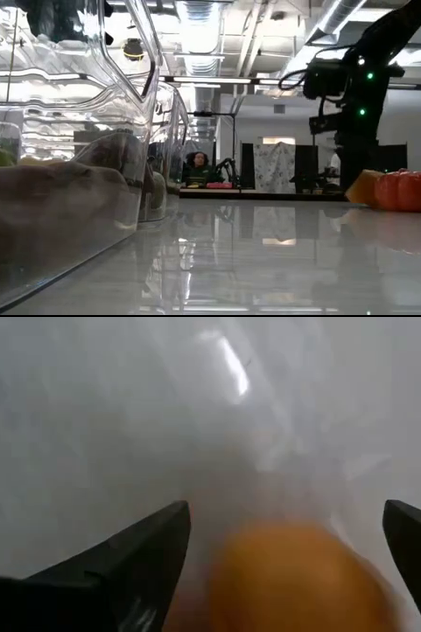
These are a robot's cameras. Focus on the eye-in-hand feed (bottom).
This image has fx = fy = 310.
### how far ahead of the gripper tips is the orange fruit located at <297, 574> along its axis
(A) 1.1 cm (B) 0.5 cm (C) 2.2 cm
C

